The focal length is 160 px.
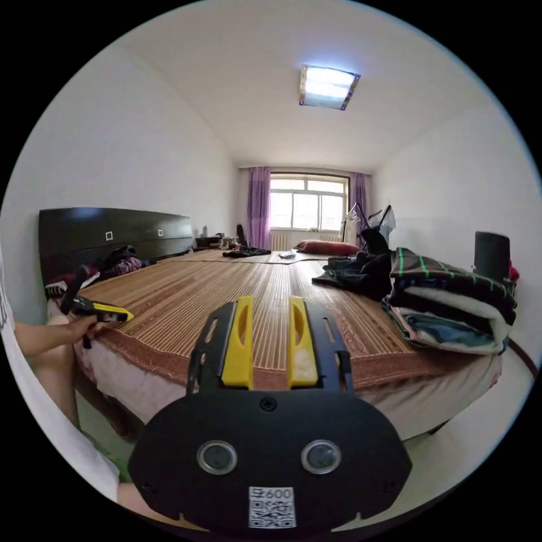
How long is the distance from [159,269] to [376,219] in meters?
3.941

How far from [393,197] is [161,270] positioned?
16.209 feet

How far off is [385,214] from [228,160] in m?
4.079

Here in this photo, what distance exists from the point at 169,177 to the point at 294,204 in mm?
3807

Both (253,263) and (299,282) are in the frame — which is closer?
(299,282)

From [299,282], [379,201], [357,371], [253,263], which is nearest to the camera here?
[357,371]

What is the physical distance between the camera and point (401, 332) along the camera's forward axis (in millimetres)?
299

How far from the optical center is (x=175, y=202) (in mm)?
2022

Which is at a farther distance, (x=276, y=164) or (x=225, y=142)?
(x=276, y=164)

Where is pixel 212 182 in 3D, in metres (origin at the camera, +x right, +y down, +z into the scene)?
(-1.246, -2.073, 3.028)

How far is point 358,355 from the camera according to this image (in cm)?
24.9

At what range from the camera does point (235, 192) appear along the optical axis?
4.475 meters

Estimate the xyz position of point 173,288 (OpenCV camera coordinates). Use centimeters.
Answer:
(-43.7, 5.0, 65.9)

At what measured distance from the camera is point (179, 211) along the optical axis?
2.173 metres

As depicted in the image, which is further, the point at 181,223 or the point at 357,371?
the point at 181,223

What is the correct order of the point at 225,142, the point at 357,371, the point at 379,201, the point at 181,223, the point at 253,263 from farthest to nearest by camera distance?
1. the point at 379,201
2. the point at 225,142
3. the point at 181,223
4. the point at 253,263
5. the point at 357,371

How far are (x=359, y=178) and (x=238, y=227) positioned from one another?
4234 millimetres

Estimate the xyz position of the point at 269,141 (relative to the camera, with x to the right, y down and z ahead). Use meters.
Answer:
(0.018, -3.193, 2.970)

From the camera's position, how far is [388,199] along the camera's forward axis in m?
3.316

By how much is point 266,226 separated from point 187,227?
2766 millimetres

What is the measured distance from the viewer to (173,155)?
1.712 meters

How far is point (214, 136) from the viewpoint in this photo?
102.78 inches

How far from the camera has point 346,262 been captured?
2.445 feet
